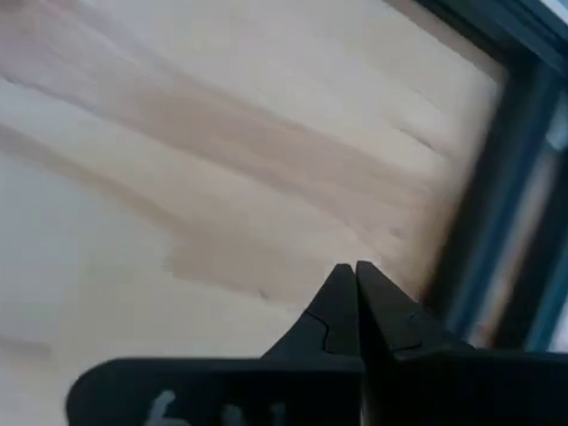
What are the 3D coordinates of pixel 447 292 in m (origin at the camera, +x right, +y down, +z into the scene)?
(0.078, 0.038, 0.175)

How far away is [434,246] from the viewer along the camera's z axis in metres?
0.175

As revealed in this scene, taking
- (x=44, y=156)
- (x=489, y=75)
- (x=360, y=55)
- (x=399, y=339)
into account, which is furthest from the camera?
(x=489, y=75)

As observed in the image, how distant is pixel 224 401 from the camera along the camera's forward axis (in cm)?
3.5

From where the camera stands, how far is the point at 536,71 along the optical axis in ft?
0.562

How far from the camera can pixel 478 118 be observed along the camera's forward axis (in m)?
0.173

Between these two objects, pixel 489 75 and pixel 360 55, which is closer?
pixel 360 55

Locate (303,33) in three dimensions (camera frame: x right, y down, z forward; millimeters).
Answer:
(8, -67, 143)

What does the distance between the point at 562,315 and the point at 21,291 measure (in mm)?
251

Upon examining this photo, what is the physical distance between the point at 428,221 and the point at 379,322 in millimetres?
115

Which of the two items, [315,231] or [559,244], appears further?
[559,244]

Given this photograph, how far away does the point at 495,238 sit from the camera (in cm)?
17.5

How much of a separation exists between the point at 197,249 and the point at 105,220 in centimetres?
3.1

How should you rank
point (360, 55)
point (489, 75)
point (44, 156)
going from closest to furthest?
point (44, 156)
point (360, 55)
point (489, 75)

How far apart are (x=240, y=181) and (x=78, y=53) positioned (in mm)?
64

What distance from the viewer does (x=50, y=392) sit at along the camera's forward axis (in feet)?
0.433

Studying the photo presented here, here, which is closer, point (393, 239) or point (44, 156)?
point (44, 156)

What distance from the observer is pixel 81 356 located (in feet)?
0.438

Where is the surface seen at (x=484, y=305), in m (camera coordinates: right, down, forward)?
(0.098, 0.045, 0.178)

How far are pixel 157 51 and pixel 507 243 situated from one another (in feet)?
0.569

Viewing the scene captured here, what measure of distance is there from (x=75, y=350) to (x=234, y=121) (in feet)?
0.315

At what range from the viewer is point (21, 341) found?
0.419ft

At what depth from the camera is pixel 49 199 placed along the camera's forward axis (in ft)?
0.410
